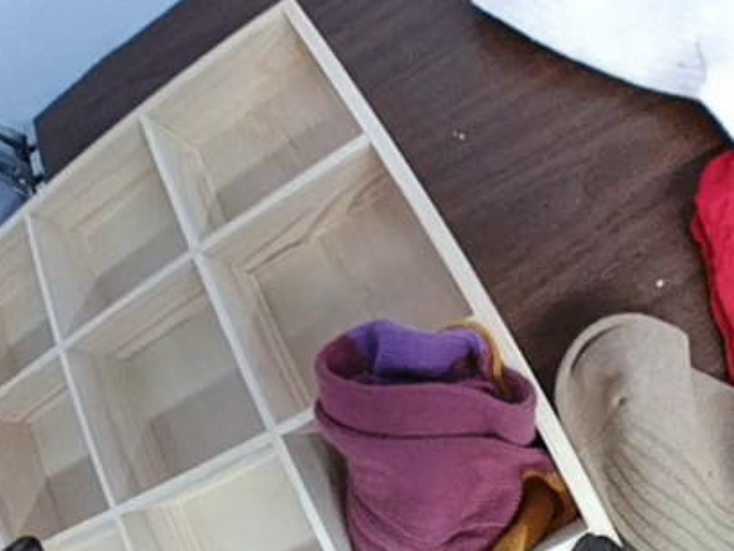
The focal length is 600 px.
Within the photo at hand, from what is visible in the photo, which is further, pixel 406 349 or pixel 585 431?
pixel 585 431

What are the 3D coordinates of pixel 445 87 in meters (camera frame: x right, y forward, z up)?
(0.039, 0.278, 0.090)

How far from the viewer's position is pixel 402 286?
0.861ft

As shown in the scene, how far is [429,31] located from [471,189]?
88 mm

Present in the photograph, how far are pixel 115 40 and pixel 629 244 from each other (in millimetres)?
335

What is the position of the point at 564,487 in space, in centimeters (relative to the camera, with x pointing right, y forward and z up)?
(7.0, 19.7, -7.4)

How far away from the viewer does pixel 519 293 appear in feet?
0.817

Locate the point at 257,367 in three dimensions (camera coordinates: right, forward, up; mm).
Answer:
(-43, 234, -36)

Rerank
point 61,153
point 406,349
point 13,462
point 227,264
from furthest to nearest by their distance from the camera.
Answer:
point 61,153 → point 13,462 → point 227,264 → point 406,349

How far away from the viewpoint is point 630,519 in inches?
7.72

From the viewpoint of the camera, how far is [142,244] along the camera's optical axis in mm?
310

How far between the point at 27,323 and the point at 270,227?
7.35 inches

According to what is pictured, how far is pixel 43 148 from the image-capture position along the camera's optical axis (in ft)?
1.194

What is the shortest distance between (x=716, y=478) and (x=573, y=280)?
3.91 inches

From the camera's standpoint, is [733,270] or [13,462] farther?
[13,462]

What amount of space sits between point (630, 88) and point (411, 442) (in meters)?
0.185

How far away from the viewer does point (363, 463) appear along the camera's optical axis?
19.7 centimetres

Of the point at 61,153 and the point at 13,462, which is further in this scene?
the point at 61,153

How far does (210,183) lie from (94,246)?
8.2 centimetres

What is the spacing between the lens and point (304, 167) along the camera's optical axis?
0.291 metres

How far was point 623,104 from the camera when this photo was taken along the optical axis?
0.819ft

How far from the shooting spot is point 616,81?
0.828 feet

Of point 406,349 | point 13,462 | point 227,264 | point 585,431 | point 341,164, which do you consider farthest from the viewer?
point 13,462
